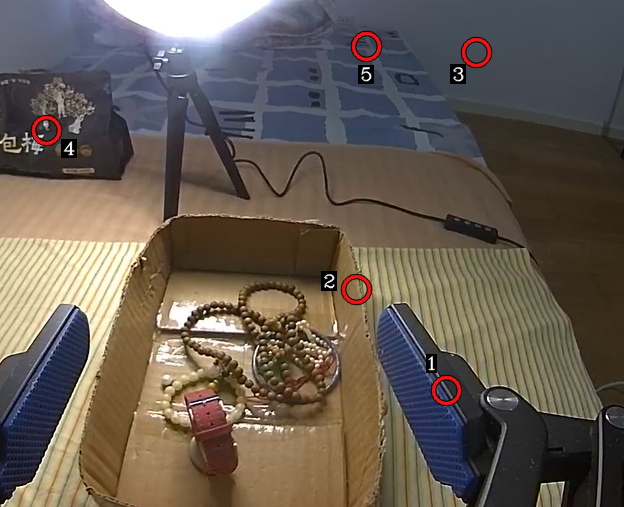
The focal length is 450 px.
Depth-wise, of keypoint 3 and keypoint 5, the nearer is keypoint 5.
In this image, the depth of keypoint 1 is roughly nine centimetres.
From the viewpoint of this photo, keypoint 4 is forty-eight centimetres away.
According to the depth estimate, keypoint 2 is thirty-four centimetres from the camera.
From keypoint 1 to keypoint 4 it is fifty-seven centimetres.
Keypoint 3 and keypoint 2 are one hundred sixty-five centimetres apart.
